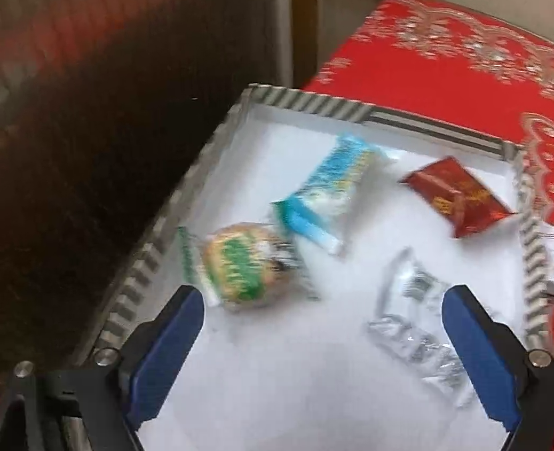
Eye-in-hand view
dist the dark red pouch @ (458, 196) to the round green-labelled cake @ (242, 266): 13.9 cm
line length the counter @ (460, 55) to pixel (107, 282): 56.0 cm
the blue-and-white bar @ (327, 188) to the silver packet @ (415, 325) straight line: 9.7 cm
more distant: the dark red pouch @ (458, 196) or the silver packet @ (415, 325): the dark red pouch
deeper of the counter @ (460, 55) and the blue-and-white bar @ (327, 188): the counter
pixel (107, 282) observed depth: 40.4 cm
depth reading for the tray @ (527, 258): 16.2 cm
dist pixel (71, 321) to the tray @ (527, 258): 47.5 cm
